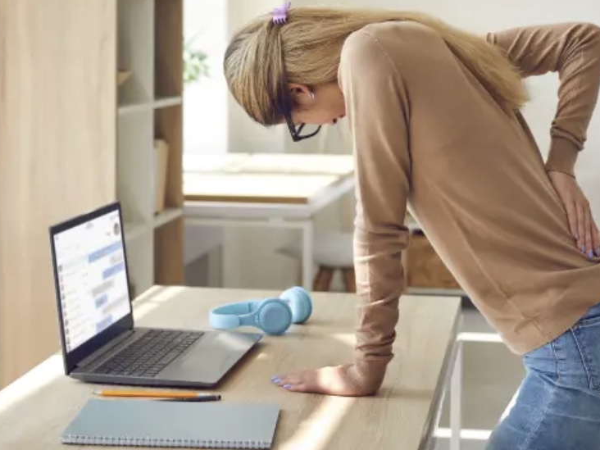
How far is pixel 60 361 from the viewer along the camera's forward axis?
2.12 metres

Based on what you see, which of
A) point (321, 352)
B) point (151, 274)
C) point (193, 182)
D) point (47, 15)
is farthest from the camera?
point (193, 182)

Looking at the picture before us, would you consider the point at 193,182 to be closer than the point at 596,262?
No

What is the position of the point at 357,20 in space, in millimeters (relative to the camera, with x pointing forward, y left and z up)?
(1825, -79, 281)

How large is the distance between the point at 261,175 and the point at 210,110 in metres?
1.27

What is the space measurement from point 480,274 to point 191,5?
4639mm

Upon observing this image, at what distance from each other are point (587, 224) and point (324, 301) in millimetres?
908

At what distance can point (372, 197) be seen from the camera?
177cm

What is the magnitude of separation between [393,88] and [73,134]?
1705 mm

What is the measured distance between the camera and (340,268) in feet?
18.1

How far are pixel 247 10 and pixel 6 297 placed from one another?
3431 mm

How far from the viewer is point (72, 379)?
6.58 feet

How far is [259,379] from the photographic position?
2034 millimetres

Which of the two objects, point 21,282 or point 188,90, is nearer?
point 21,282

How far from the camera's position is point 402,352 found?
7.18ft

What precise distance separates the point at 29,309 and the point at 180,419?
1.63 metres

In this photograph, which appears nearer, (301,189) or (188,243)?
(301,189)

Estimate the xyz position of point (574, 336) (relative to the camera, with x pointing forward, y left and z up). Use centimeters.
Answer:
(178, -37, -15)

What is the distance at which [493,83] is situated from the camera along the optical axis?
1.83 m

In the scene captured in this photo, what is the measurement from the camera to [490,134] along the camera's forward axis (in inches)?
69.3

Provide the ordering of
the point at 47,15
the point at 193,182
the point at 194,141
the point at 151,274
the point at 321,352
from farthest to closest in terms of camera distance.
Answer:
the point at 194,141 > the point at 193,182 > the point at 151,274 > the point at 47,15 > the point at 321,352

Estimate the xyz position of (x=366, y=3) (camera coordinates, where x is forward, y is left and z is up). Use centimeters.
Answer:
(689, -35, 115)

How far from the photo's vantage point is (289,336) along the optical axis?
7.65ft
